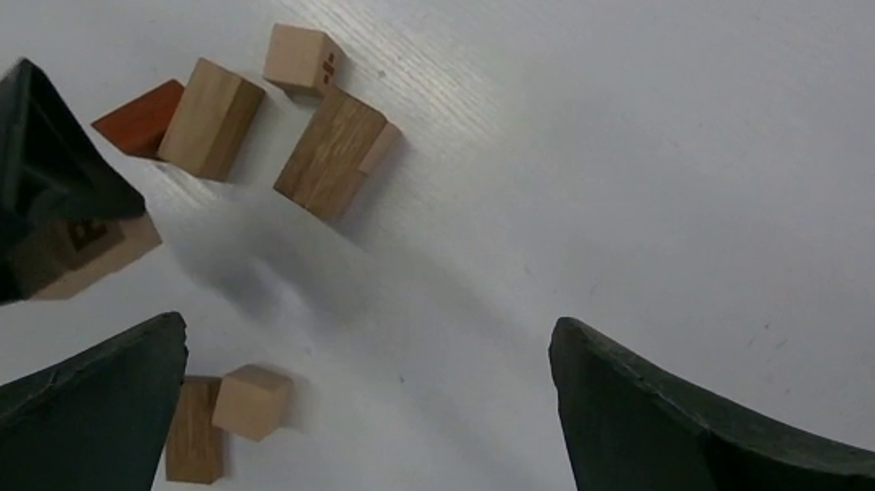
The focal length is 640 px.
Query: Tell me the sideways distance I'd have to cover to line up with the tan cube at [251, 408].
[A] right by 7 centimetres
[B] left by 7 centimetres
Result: [B]
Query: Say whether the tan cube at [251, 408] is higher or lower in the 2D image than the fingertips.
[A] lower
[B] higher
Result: [A]
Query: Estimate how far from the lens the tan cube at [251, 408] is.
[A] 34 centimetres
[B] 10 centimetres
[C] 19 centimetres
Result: [A]
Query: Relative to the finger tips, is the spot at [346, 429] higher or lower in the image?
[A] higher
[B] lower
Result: [B]
